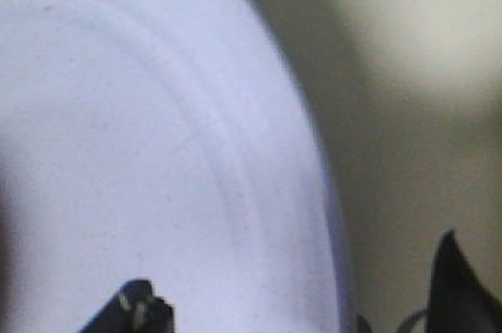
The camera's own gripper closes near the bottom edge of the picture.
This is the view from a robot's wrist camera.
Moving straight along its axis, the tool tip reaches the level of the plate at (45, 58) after 9 cm.
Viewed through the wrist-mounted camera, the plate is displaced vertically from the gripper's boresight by 2 cm up.
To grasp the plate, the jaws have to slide left.
